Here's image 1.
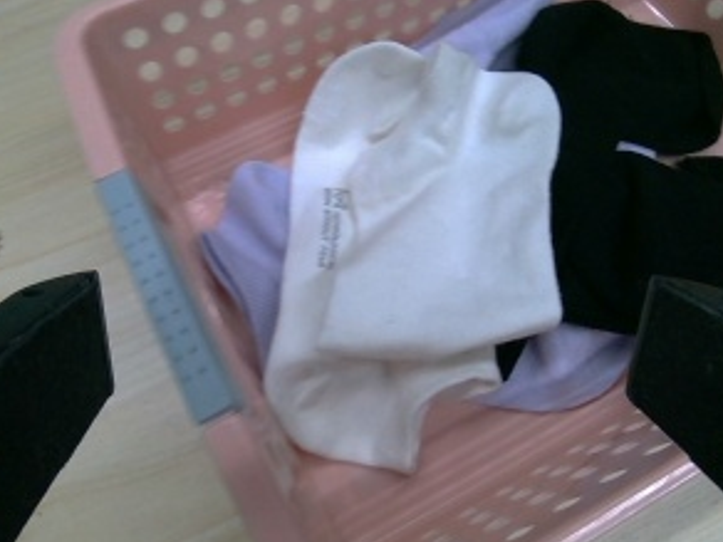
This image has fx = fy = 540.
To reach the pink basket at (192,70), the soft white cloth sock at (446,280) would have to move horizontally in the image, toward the left.
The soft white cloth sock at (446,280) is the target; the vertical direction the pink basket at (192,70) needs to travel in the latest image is down.
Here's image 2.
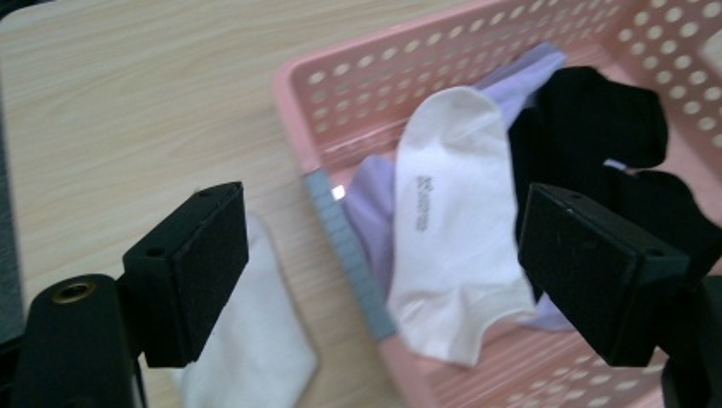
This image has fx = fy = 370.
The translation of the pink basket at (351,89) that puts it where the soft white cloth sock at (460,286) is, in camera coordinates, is 6.5 cm to the right, 12.0 cm down and 0.7 cm back.
